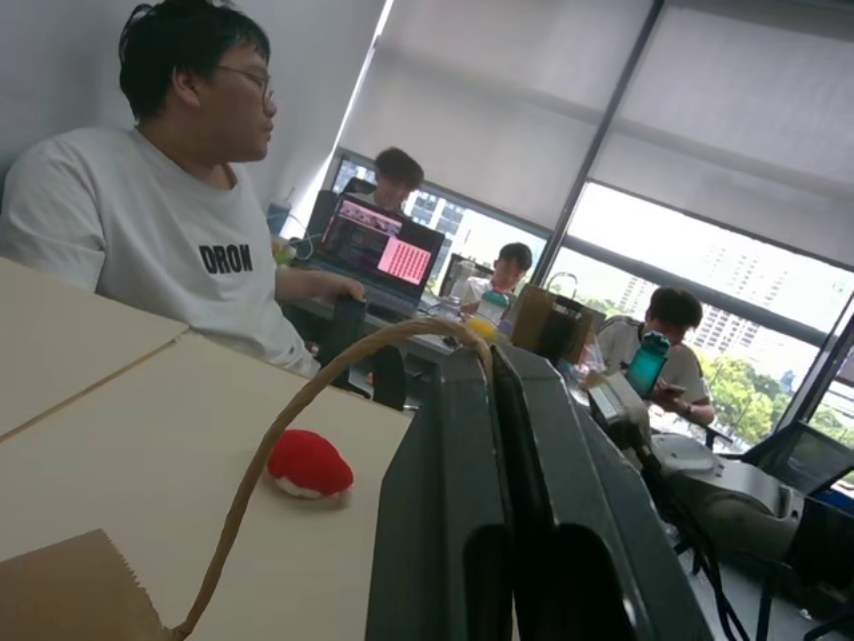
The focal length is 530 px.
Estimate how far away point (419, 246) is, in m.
1.482
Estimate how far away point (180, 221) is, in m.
0.862
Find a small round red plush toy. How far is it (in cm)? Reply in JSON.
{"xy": [307, 466], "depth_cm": 43.4}
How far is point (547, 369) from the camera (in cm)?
8.2
